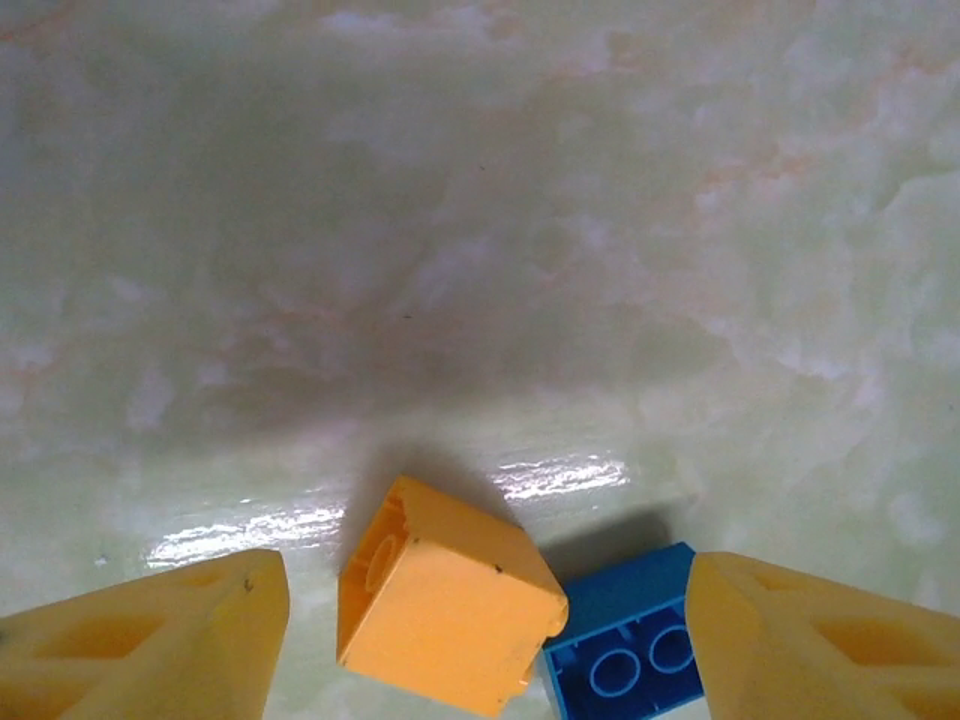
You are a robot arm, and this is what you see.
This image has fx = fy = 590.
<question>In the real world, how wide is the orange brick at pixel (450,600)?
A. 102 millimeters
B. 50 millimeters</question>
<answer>B. 50 millimeters</answer>
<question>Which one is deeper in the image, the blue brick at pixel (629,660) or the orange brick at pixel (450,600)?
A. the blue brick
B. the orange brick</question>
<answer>A. the blue brick</answer>
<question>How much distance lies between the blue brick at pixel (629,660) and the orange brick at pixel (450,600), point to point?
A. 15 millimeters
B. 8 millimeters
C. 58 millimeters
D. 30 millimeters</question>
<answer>C. 58 millimeters</answer>
